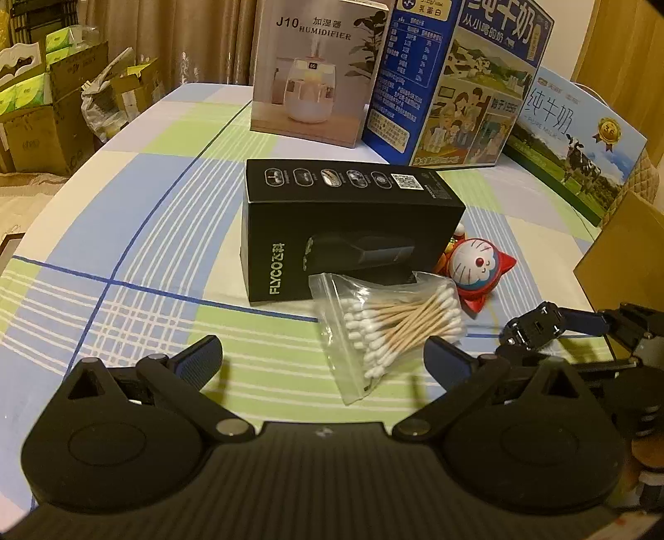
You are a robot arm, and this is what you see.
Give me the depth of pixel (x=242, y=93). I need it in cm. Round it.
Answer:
46 cm.
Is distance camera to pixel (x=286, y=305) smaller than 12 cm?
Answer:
No.
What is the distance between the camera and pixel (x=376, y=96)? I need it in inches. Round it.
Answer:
13 in.
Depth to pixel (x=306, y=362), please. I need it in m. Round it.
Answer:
0.17 m.
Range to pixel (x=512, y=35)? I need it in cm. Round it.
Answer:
24 cm.
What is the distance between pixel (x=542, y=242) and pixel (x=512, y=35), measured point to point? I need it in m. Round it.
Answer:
0.26 m.
